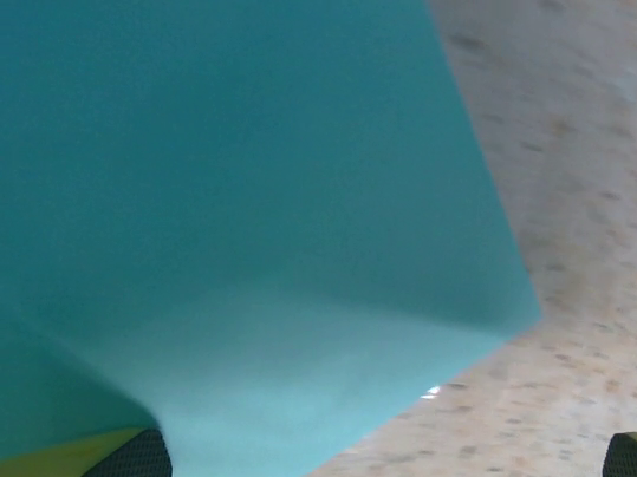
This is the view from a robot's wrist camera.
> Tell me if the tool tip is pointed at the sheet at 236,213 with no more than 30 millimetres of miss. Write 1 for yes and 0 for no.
0
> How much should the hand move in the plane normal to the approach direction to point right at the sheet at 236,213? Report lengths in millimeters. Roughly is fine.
27 to the left and 46 up
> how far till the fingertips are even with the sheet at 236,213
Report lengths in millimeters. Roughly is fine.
11
